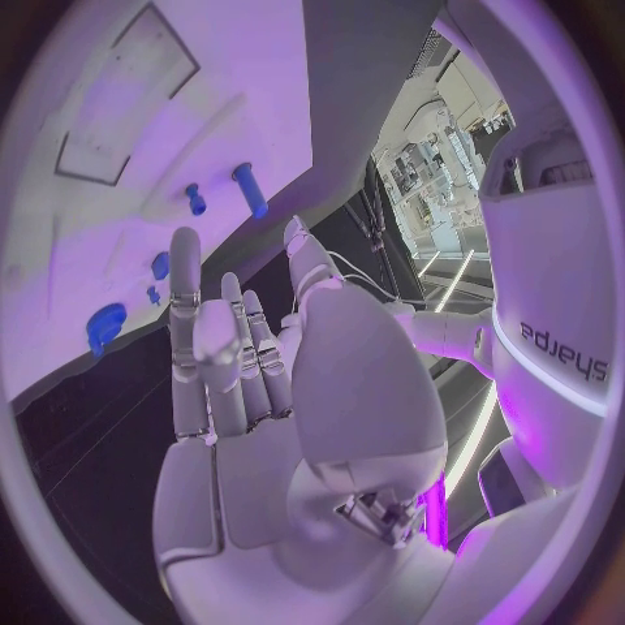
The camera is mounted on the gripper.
Question: I need to know which is nearer the camera, the surface at (x=203, y=232) or the blue pin at (x=249, y=189).
[A] the surface at (x=203, y=232)
[B] the blue pin at (x=249, y=189)
Answer: [B]

Question: I need to know which is nearer the camera, the surface at (x=151, y=258) or the surface at (x=262, y=285).
[A] the surface at (x=151, y=258)
[B] the surface at (x=262, y=285)
Answer: [A]

Question: I need to know which is nearer the camera, the surface at (x=232, y=171) or the surface at (x=449, y=389).
[A] the surface at (x=449, y=389)
[B] the surface at (x=232, y=171)
Answer: [B]

Question: I need to know which is nearer the camera, the surface at (x=238, y=158) or the surface at (x=268, y=231).
[A] the surface at (x=238, y=158)
[B] the surface at (x=268, y=231)
Answer: [A]

